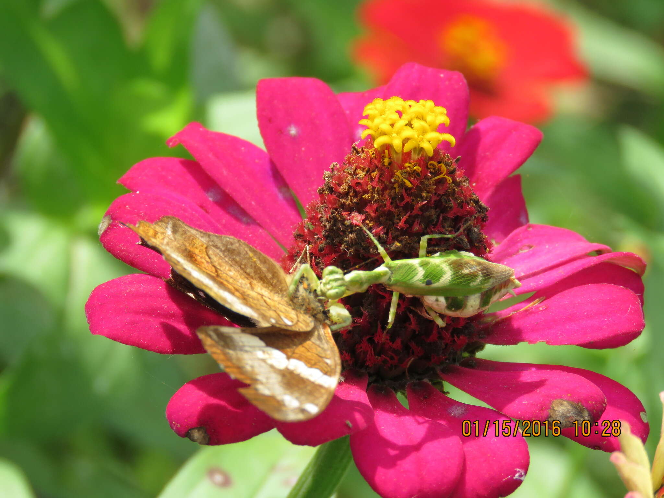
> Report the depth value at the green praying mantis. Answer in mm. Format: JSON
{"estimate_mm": 137}
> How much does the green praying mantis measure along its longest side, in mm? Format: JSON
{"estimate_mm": 29}
